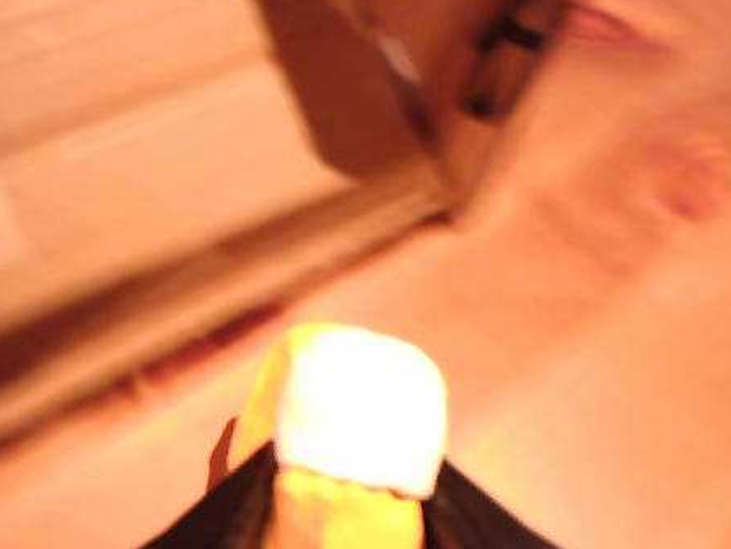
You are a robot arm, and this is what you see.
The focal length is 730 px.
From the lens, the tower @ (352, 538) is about 9.8 cm away.
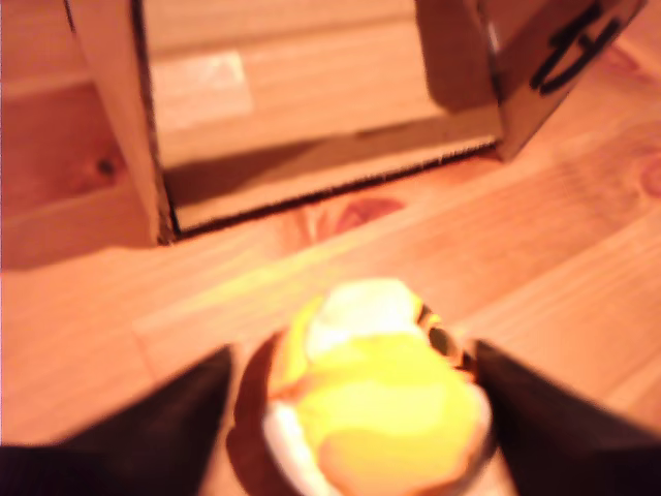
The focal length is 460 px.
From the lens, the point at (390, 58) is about 17.2 cm away.
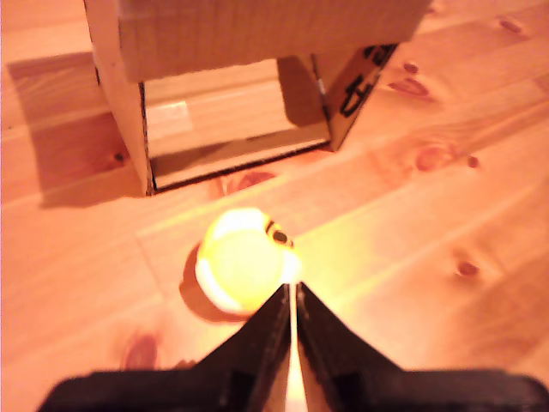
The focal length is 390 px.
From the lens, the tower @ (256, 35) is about 16.7 cm away.
